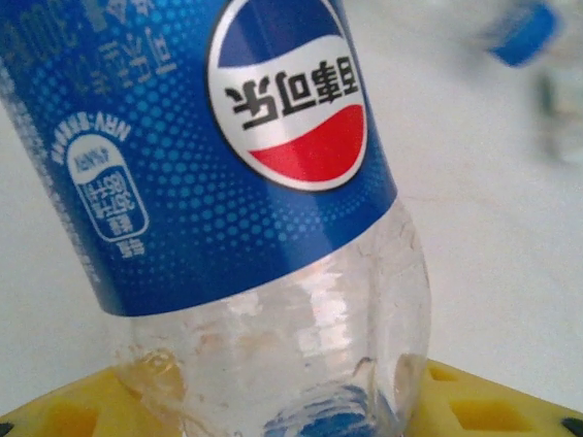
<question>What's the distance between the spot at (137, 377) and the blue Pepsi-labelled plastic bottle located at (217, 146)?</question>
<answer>0.044 metres.</answer>
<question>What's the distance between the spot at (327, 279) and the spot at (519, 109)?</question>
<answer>0.233 metres.</answer>
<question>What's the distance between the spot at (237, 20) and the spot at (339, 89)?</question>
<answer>0.021 metres.</answer>
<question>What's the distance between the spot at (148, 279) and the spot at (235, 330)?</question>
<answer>0.017 metres.</answer>
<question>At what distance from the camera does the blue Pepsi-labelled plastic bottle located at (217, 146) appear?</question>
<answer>0.063 metres.</answer>
